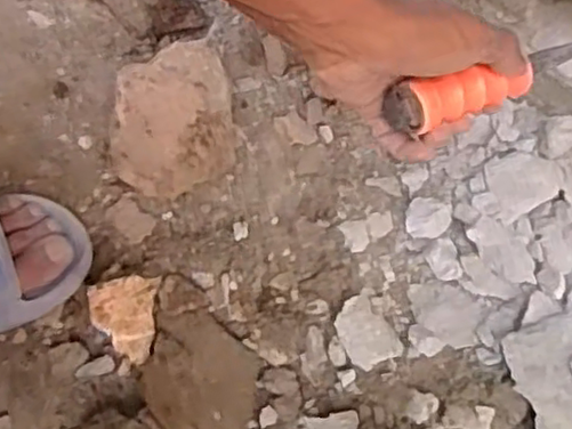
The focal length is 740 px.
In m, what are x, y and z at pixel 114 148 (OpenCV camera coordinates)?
(-0.134, -0.051, 0.571)

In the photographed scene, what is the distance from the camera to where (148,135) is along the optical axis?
56.9 cm

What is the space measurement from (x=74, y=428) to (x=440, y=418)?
278 millimetres

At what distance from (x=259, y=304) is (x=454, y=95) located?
227mm

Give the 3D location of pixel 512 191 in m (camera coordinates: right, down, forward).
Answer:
(0.187, -0.019, 0.621)

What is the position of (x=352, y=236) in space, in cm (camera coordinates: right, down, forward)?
(5.2, 1.8, 59.1)

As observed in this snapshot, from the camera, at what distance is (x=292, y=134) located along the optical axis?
0.607m

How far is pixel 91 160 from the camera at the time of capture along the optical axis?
0.615 m

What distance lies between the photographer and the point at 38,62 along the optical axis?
631 millimetres

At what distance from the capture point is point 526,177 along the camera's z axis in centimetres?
62.1

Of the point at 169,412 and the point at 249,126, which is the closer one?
the point at 169,412

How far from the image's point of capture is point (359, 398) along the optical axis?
0.562 m

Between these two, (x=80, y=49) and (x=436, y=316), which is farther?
(x=80, y=49)

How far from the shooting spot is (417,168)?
635 millimetres

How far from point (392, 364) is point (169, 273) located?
0.188 m

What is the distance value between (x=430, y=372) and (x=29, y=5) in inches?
18.22

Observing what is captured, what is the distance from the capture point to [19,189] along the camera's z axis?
0.616 metres

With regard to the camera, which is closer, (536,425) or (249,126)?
(536,425)

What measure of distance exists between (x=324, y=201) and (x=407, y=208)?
0.221ft

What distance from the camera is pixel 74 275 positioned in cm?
57.9

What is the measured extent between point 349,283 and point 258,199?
3.96 inches
